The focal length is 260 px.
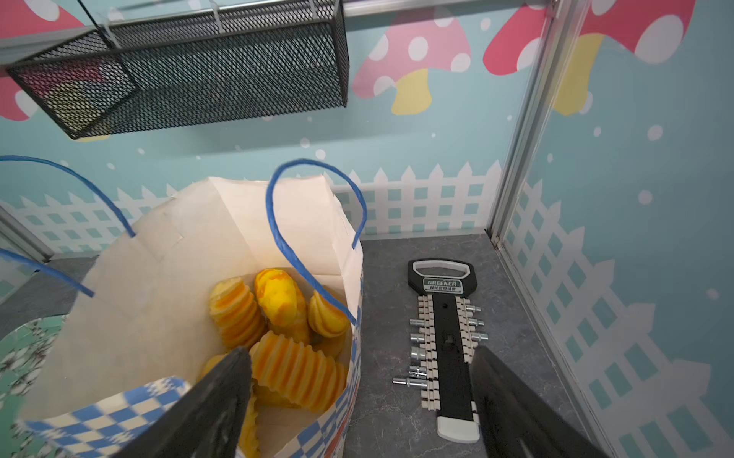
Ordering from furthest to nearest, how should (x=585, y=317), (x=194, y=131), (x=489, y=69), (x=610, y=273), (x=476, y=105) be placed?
(x=194, y=131), (x=476, y=105), (x=489, y=69), (x=585, y=317), (x=610, y=273)

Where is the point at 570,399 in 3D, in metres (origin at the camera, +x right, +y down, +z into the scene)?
(0.293, 0.236, 0.358)

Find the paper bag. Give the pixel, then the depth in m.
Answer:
(159, 302), 0.294 m

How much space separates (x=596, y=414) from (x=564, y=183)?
32.1 cm

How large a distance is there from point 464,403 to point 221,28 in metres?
0.588

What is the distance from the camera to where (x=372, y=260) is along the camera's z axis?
56.8 centimetres

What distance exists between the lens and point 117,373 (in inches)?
9.51

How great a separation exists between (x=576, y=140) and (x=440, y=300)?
31.4cm

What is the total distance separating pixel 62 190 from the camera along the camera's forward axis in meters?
0.594

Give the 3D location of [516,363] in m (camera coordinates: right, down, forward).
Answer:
(0.239, 0.207, 0.393)

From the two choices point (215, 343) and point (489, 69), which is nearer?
point (215, 343)

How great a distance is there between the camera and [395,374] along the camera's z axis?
39.9 centimetres

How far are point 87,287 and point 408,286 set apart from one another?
1.468 ft

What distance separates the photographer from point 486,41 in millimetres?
409

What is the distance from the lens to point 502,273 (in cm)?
51.3

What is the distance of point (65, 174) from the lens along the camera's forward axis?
0.569 metres

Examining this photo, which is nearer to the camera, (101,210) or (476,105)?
(476,105)

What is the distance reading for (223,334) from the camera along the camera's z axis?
14.18 inches
